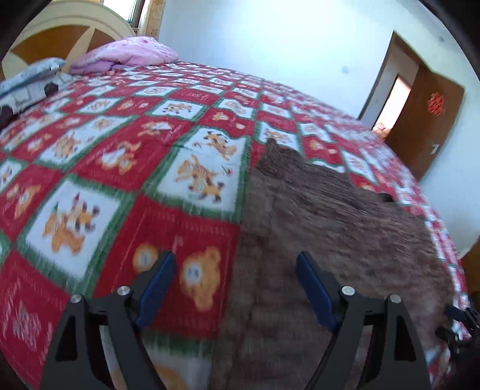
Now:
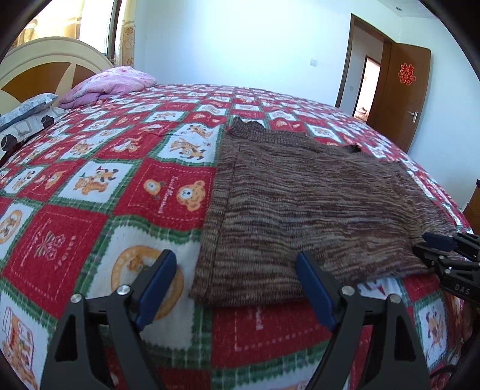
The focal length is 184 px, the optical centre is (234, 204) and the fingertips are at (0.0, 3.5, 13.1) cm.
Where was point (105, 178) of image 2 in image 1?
[81, 225]
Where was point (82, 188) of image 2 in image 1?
[52, 238]
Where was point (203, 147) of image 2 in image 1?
[222, 177]
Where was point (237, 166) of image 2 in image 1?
[270, 250]
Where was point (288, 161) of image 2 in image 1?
[330, 228]
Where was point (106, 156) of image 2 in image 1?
[88, 174]
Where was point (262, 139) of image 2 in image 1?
[301, 182]
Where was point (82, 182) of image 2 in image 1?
[53, 223]
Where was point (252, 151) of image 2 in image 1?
[289, 212]
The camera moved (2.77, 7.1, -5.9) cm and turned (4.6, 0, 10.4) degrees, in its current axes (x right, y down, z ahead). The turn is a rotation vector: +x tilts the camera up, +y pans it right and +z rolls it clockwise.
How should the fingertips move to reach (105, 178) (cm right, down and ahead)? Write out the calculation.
Match in image 1: (81, 225)
Lens distortion: too large to triangulate
Depth ≈ 15.7 cm
Right of the camera ≈ -13.5 cm
Down from the camera ≈ -2.7 cm
From the fingertips = (right, down, depth) - fingertips = (-13.5, -2.7, 15.7) - (0.0, 3.5, 13.1) = (-13.5, -6.2, 2.6) cm
Between the fingers? no
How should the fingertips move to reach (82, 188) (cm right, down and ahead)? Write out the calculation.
Match in image 1: (52, 238)
Lens distortion: too large to triangulate
Depth ≈ 13.9 cm
Right of the camera ≈ -15.4 cm
Down from the camera ≈ -1.6 cm
From the fingertips = (right, down, depth) - fingertips = (-15.4, -1.6, 13.9) - (0.0, 3.5, 13.1) = (-15.4, -5.1, 0.8) cm
Between the fingers? no
